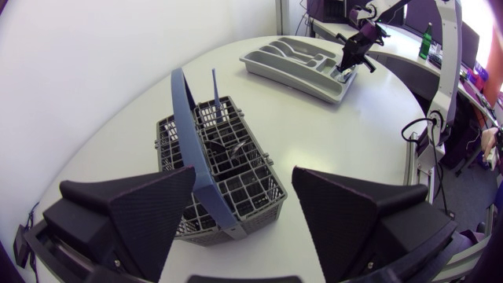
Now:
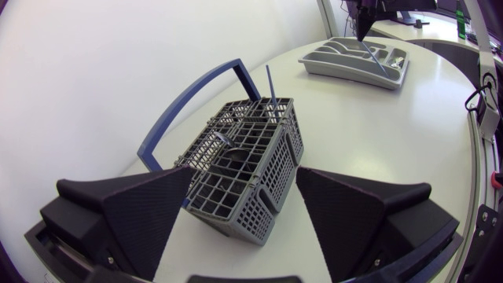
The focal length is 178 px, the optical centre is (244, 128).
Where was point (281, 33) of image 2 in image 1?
[230, 23]
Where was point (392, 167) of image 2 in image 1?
hidden
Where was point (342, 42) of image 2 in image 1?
[289, 43]
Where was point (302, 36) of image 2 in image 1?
[252, 27]
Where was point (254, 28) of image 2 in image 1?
[202, 16]
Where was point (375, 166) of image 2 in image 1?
hidden
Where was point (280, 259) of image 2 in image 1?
[211, 263]
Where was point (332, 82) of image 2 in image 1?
[271, 87]
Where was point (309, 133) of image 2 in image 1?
hidden
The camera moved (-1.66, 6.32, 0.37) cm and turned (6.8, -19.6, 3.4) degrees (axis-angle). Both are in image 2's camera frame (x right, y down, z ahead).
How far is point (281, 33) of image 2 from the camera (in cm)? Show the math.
In image 1: (230, 23)
Lens distortion: too large to triangulate
Depth ≈ 89.7 cm
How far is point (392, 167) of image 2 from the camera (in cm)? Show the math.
In image 1: hidden, so can't triangulate
Depth ≈ 22.3 cm
